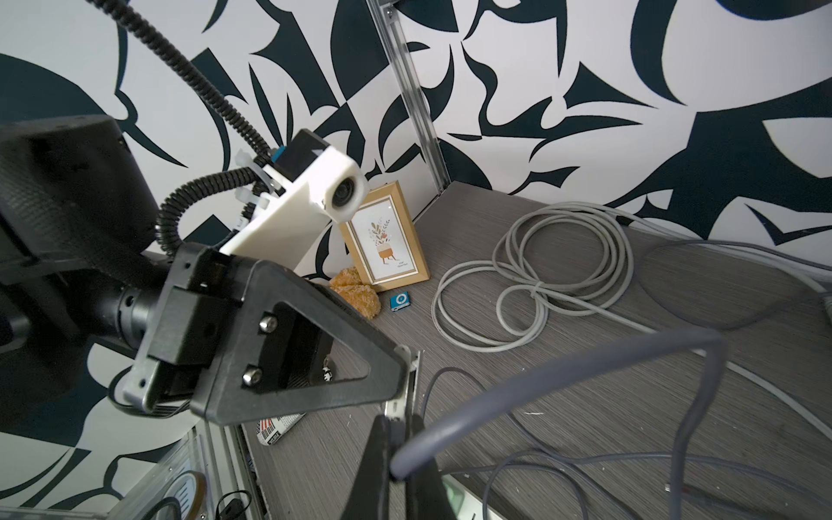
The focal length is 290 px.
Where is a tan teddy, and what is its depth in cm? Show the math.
Position in the image: (359, 295)
Edge pixels: (338, 273), (378, 313)
Size in the image = sqrt((378 - 338)**2 + (313 - 273)**2) = 57 px
Real size ~ 11.8 cm
Depth = focal length * real size / size in the image = 290 * 11.8 / 57 = 60.0 cm
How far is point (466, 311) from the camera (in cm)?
51.6
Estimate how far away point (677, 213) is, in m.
0.440
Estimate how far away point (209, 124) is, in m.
0.464
